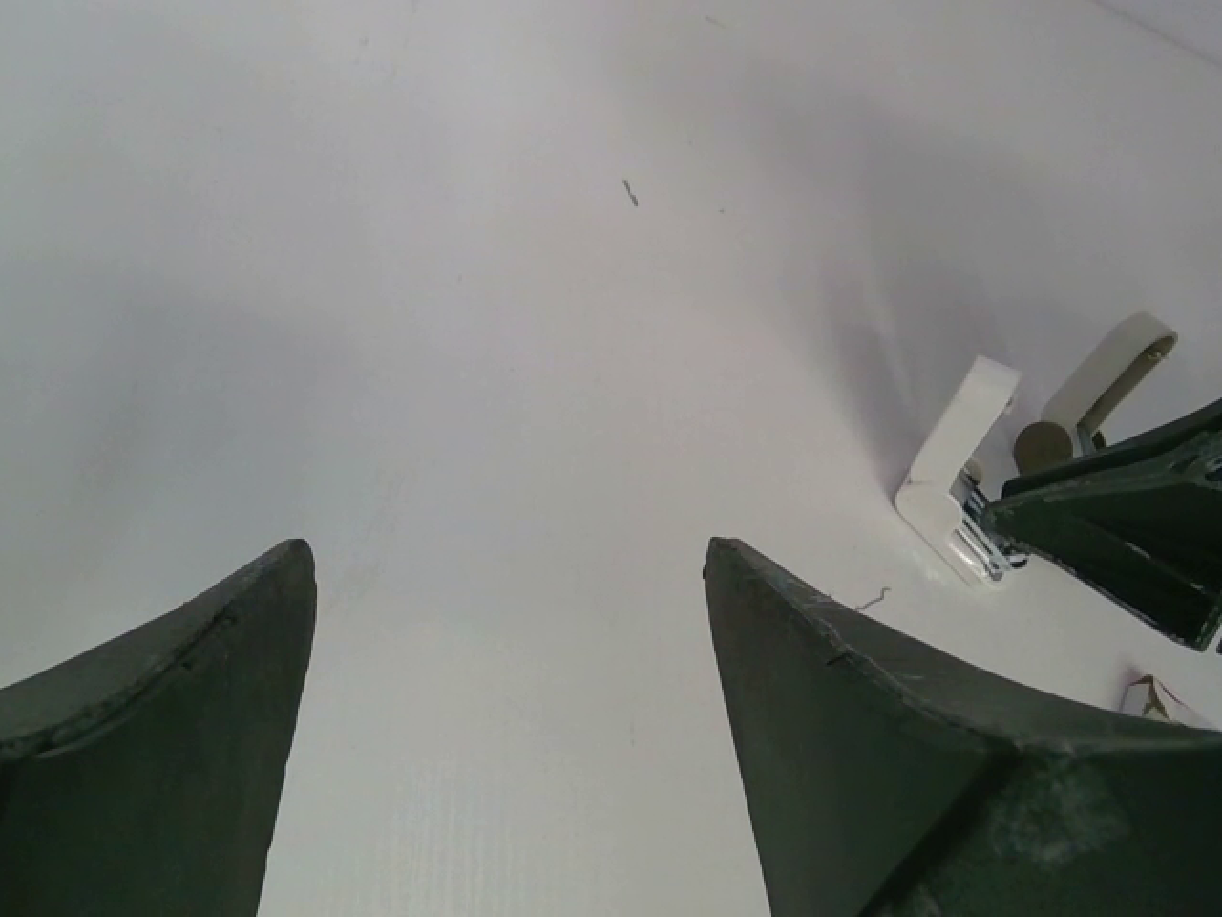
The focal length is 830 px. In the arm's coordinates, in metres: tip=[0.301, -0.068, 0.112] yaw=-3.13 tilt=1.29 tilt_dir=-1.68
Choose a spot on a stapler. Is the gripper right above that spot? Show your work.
Stapler: pixel (957, 459)
Going straight down, the gripper lands at: (378, 650)
Offset right in the picture ≈ 0.205 m
Offset up in the picture ≈ 0.078 m
Picture right, in the arm's axes = (cos(yaw), sin(yaw)) = (cos(-3.13), sin(-3.13)) = (-1.000, -0.012)
Picture up, in the arm's axes = (-sin(yaw), cos(yaw)) = (0.012, -1.000)
Move = offset right × picture right + offset up × picture up = 0.205 × (-1.000, -0.012) + 0.078 × (0.012, -1.000) = (-0.204, -0.080) m
Target = tip + move = (0.301, -0.068) + (-0.204, -0.080) = (0.097, -0.148) m
Length of the move = √((-0.204)² + (-0.080)²) = 0.219 m
Lined up (within 0.02 m)? 0.219 ≥ 0.02, so no
